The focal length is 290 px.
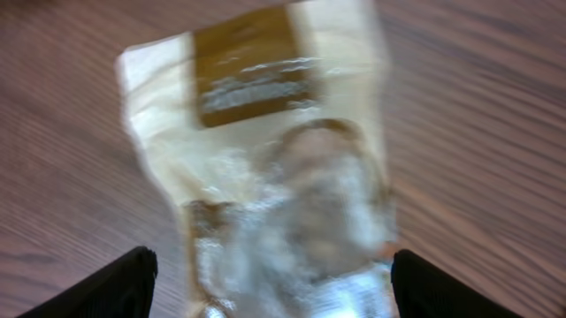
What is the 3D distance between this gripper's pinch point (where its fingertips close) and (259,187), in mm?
95

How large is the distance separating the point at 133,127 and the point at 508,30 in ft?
0.801

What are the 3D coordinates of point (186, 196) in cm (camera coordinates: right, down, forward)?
(-6.1, 2.5, 18.7)

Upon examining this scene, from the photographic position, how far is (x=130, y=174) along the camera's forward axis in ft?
0.605

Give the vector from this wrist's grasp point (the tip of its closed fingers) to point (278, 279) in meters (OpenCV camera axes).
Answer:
(-0.001, 0.048, 0.099)

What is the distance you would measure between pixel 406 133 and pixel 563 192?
116 mm

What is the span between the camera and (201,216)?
18.9 cm

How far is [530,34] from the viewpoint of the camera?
0.588 ft

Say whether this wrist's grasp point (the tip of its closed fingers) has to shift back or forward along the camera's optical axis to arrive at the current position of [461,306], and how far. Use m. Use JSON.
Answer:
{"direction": "back", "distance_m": 0.036}

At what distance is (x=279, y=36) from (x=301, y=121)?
0.054 meters

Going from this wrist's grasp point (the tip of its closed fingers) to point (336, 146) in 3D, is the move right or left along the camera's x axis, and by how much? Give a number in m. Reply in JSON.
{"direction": "right", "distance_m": 0.036}

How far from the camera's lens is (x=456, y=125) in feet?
0.607

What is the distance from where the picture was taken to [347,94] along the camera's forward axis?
0.594 ft

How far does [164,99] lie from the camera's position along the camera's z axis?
0.179 meters

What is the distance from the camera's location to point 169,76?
0.177m

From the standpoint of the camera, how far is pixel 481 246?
19.5 centimetres

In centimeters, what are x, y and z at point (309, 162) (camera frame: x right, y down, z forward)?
(1.8, 0.3, 18.6)

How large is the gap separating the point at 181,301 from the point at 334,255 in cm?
10.9

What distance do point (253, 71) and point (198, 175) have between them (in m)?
0.075

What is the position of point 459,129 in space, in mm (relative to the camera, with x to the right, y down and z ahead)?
(116, -18, 185)

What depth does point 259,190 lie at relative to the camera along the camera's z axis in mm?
187

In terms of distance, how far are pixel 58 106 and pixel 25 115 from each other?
0.072 ft
